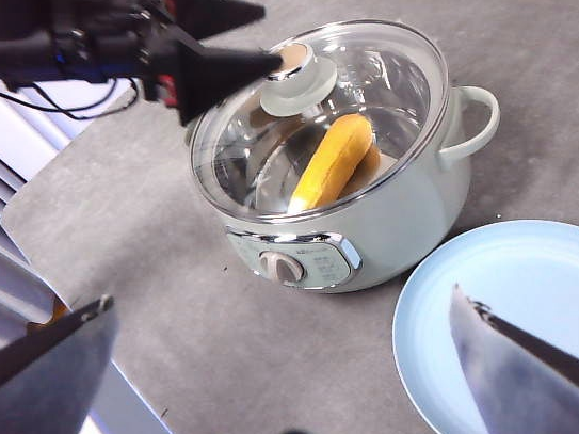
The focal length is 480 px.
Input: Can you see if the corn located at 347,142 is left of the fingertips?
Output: nope
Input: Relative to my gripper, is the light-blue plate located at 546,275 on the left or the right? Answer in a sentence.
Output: To line up with the light-blue plate, the gripper must shift right.
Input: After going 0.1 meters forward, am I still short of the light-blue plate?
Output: yep
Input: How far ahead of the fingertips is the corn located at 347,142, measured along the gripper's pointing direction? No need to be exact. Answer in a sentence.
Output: Along the gripper's pointing direction, the corn located at 347,142 lies ahead of the fingertips by 0.33 meters.
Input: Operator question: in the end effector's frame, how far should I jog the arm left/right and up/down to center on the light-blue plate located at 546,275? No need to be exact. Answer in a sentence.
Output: The in-plane displacement from the gripper axis to the light-blue plate located at 546,275 amounts to 0.21 meters right and 0.12 meters down.
